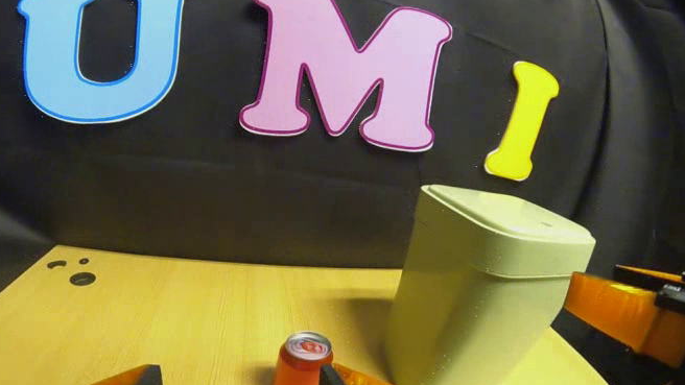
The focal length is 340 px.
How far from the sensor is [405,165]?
2.082 feet

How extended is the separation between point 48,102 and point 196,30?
0.997 ft

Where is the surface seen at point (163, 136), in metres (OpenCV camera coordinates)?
(-0.298, -0.118, 0.504)

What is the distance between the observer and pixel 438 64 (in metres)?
0.571

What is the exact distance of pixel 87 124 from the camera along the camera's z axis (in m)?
0.448

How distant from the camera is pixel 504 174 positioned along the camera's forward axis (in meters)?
0.690

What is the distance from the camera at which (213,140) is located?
533 mm

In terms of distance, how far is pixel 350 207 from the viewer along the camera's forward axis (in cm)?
65.1

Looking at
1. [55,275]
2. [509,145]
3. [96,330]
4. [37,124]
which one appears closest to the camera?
[96,330]

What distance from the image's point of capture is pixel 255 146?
55.8 centimetres

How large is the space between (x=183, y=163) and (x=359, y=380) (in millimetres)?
525

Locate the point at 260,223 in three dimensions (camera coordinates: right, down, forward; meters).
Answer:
(-0.158, 0.069, 0.631)

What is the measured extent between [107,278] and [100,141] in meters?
0.307

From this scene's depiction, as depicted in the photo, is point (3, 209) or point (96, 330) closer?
point (96, 330)

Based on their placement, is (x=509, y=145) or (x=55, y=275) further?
(x=509, y=145)

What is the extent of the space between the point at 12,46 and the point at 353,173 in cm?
71.2

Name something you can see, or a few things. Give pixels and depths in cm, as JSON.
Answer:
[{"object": "red pop can", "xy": [301, 370], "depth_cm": 31.0}, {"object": "pale green desktop garbage bin", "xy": [475, 295], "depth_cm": 31.1}, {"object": "wooden bench", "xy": [194, 316], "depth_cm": 47.5}]

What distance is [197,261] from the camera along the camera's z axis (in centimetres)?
65.1
